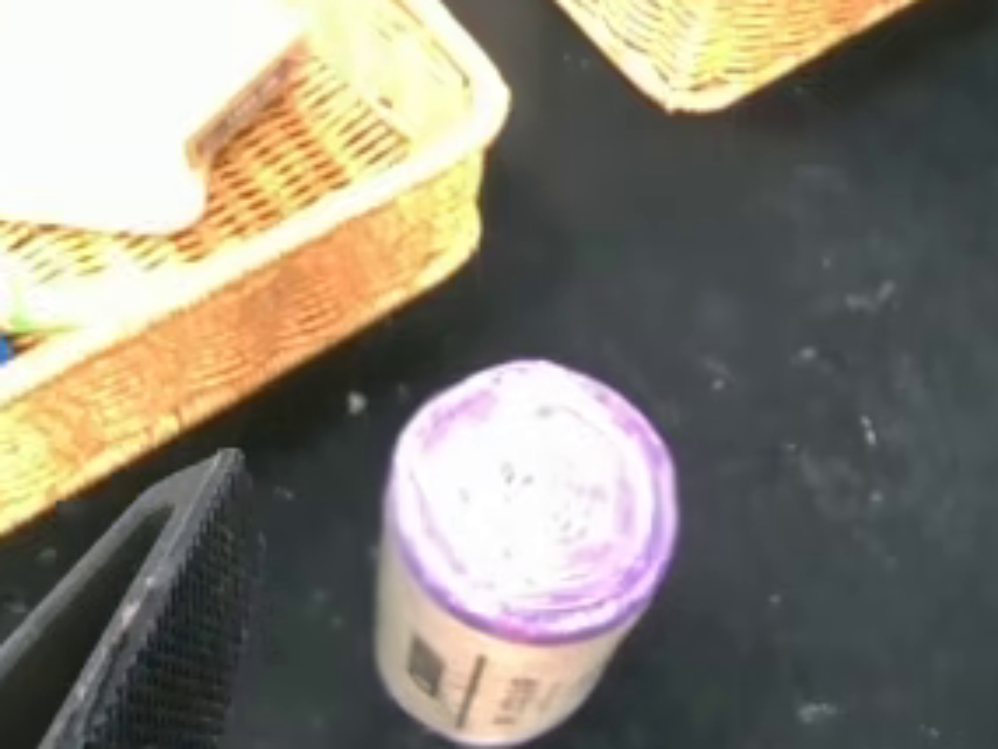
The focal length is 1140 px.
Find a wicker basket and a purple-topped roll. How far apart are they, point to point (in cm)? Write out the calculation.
Wicker basket: pixel (330, 232), depth ≈ 31.8 cm
Purple-topped roll: pixel (534, 495), depth ≈ 23.7 cm
Gap in the image plane ≈ 9.7 cm
Depth gap = 31.8 − 23.7 = 8.1 cm
Distance = √(gap in the image plane² + depth gap²) = √(9.7² + 8.1²) = 12.6 cm
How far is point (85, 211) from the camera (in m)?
0.340
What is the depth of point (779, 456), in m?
0.387
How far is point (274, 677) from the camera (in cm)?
32.1
